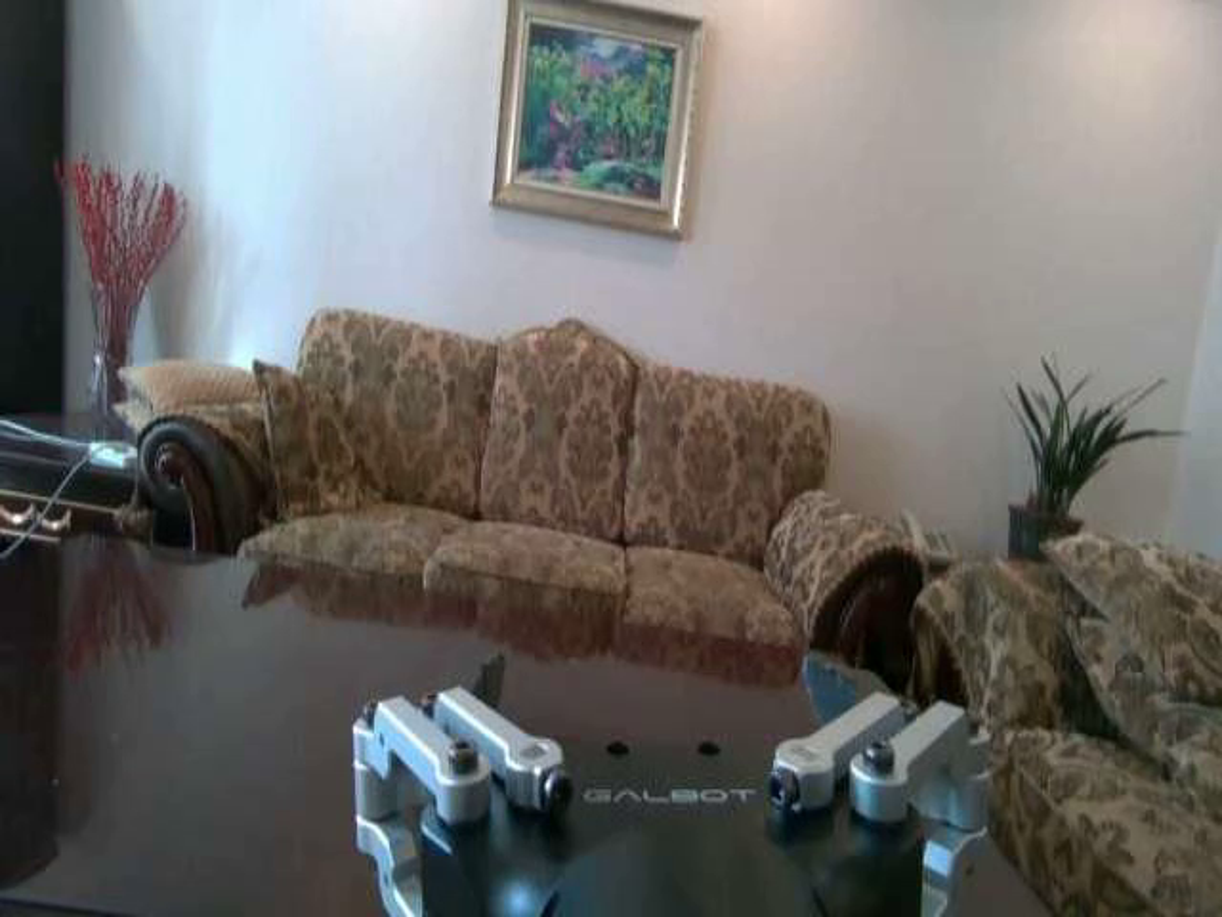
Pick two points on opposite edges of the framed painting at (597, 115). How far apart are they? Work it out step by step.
Actual size ≈ 78.4 cm
Opposite edges: (501, 106), (691, 124)
Size in the image = √((691 − 501)² + (124 − 106)²) = 191 px
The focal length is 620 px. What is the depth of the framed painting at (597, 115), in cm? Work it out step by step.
Depth = focal length × actual size / size in the image = 620 × 78.4 / 191 = 254.5 cm
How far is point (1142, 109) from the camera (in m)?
2.542
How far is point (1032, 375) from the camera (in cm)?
262.2
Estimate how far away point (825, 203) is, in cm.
258.9
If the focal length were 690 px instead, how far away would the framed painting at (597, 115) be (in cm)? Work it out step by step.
Depth = focal length × actual size / size in the image = 690 × 78.4 / 191 = 283.2 cm
